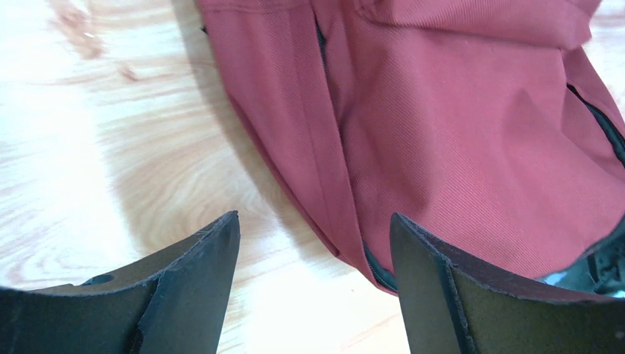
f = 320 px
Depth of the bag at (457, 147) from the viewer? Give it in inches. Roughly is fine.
7 in

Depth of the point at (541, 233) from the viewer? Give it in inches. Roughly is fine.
8 in

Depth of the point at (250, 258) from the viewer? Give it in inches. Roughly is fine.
8 in

